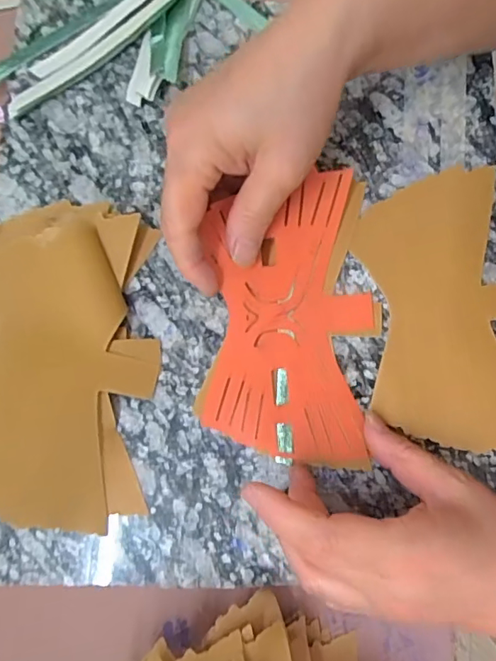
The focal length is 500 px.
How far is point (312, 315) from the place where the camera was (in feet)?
0.94

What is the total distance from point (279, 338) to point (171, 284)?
70mm

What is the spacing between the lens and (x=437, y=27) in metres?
0.25

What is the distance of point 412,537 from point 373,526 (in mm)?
17

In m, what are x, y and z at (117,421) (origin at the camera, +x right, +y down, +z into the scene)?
(-0.071, 0.052, 0.283)

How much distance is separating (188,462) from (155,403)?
0.04 metres

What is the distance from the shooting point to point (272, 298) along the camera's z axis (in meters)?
0.29

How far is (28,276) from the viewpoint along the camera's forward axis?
0.933 feet

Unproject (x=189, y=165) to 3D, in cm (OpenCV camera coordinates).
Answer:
(-2.6, -7.4, 23.9)

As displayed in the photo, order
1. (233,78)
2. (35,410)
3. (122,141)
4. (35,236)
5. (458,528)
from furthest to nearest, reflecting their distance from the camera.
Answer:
(122,141)
(35,236)
(35,410)
(233,78)
(458,528)

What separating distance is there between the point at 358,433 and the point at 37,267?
196 mm

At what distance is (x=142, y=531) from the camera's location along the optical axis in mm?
270

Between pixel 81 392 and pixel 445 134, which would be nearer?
pixel 81 392

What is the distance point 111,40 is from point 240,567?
0.32 meters

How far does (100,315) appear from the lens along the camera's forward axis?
0.932 feet

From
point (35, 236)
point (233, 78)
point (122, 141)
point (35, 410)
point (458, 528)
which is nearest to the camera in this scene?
point (458, 528)

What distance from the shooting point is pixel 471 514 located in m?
0.21

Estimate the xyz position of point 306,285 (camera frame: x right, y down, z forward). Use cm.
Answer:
(3.4, -2.5, 29.0)

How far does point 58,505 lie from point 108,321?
0.10 metres

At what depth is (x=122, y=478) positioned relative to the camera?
10.79 inches

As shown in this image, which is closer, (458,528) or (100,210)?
(458,528)

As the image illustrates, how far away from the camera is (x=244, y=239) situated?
10.79 inches

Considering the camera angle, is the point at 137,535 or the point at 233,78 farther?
the point at 137,535
